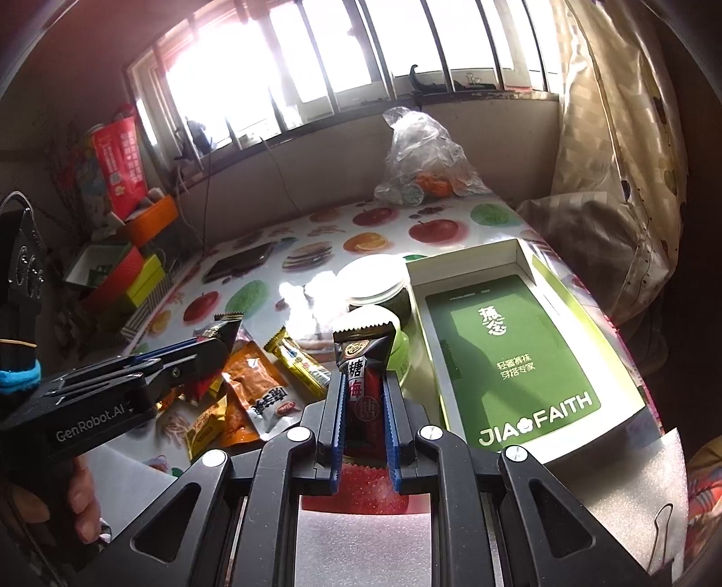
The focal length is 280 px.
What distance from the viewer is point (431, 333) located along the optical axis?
267 mm

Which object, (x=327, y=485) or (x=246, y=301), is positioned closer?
(x=327, y=485)

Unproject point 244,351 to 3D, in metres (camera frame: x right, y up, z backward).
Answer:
(-0.133, -0.052, -0.301)

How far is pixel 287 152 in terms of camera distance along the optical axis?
598mm

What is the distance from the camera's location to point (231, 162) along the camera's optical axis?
61.6 centimetres

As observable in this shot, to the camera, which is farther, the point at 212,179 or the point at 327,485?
the point at 212,179

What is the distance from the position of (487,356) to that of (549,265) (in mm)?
169

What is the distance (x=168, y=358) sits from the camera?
11.8 centimetres

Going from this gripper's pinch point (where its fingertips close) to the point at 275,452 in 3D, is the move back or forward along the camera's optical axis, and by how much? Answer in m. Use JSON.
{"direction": "back", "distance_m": 0.062}

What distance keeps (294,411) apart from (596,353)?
277 mm

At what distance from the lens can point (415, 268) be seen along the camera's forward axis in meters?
0.312

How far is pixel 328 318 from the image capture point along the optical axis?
33.3 centimetres

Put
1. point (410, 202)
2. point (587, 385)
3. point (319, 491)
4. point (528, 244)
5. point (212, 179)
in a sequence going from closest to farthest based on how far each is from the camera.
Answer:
point (319, 491) < point (587, 385) < point (528, 244) < point (410, 202) < point (212, 179)

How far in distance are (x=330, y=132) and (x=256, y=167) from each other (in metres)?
0.215

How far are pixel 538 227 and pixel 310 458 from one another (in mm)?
681

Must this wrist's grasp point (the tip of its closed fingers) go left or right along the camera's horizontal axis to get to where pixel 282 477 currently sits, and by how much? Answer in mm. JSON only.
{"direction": "left", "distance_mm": 20}

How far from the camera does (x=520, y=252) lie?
0.288 metres

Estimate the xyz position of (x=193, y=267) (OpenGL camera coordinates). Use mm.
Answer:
(-443, 106, -642)

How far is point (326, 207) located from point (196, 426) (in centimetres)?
59.5

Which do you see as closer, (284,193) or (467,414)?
(467,414)

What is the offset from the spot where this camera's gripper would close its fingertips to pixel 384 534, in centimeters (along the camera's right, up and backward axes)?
(1.5, -11.4, -0.9)

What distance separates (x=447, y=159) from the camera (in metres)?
0.432

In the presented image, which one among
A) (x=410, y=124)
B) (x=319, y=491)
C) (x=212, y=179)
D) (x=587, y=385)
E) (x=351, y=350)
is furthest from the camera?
(x=212, y=179)

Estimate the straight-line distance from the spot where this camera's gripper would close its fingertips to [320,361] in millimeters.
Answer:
162

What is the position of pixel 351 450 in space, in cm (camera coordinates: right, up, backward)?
(-0.3, -5.8, -10.2)

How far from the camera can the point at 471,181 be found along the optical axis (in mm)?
452

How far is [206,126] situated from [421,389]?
0.852 m
